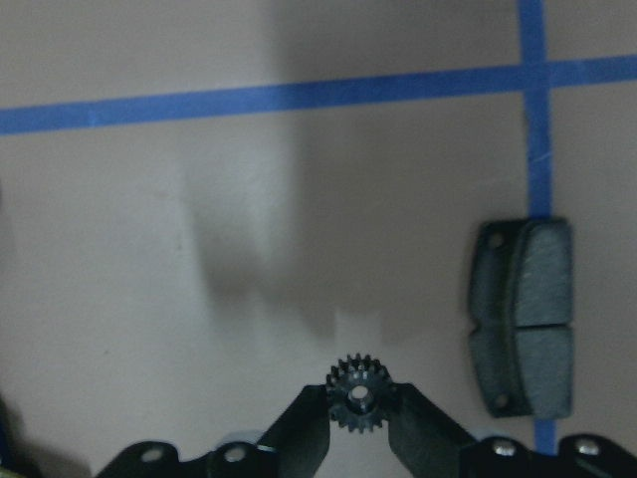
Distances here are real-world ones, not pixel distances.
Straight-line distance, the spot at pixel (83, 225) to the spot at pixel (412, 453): 15 centimeters.
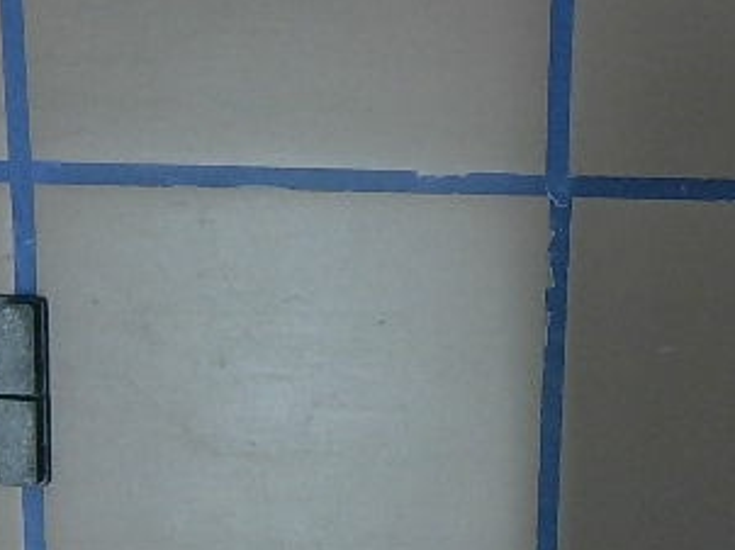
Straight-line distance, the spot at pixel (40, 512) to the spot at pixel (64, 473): 2 centimeters.
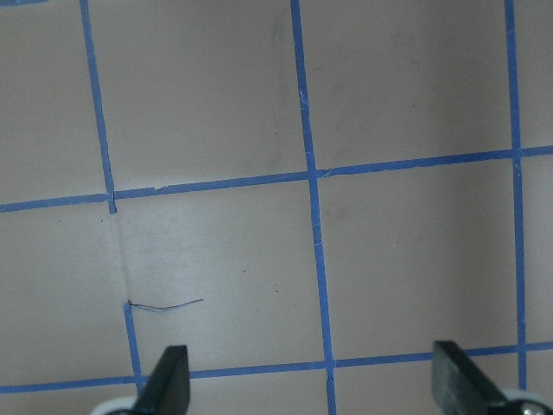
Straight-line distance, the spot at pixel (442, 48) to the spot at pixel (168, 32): 31 centimeters.
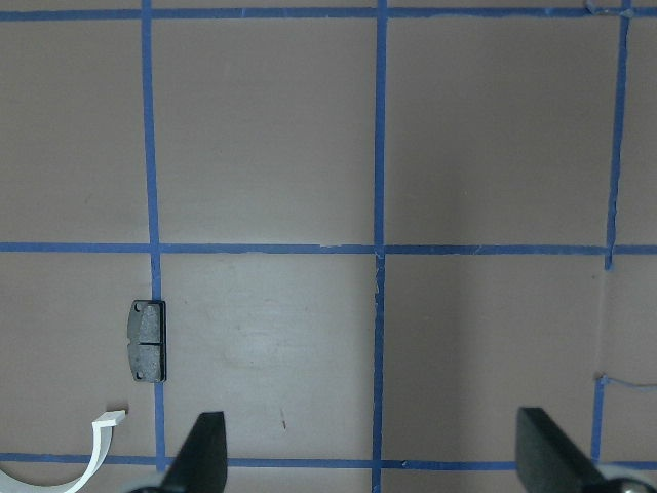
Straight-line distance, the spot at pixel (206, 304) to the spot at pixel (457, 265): 27 centimeters.
